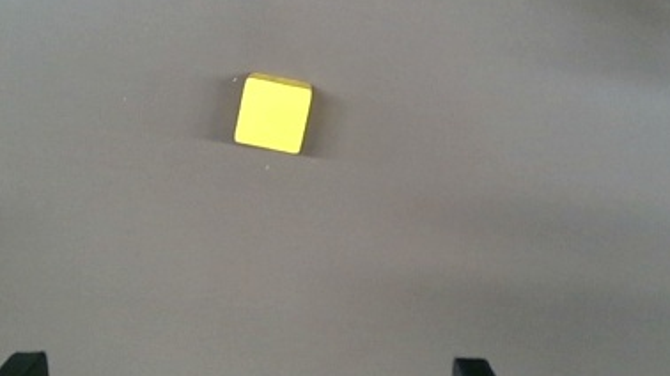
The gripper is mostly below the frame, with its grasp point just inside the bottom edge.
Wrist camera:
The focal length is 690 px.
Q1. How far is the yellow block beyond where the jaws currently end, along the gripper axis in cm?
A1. About 35.0 cm

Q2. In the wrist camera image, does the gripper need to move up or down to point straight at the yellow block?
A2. Up

